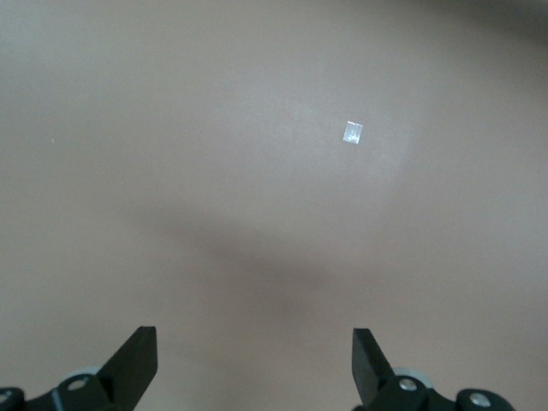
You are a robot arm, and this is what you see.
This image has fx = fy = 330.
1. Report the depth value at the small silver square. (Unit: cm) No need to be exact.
52
